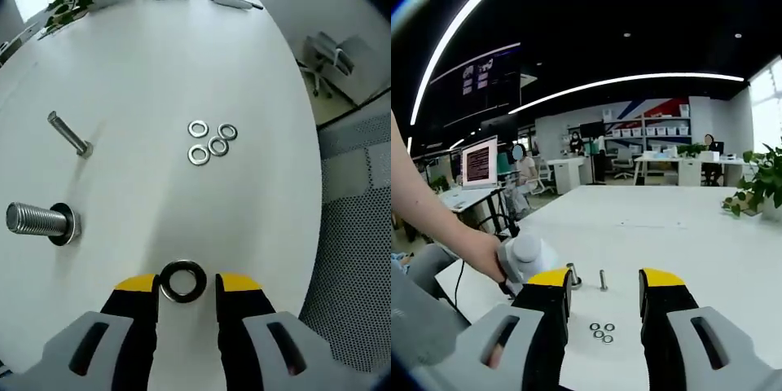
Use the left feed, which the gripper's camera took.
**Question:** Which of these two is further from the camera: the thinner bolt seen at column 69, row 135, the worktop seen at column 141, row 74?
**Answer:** worktop

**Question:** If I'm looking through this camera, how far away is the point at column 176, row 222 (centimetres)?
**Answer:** 13.1

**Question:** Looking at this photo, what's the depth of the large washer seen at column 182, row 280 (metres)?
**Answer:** 0.122

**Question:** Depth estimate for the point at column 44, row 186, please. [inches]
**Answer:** 4.9

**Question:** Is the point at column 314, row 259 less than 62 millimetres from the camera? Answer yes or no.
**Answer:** no

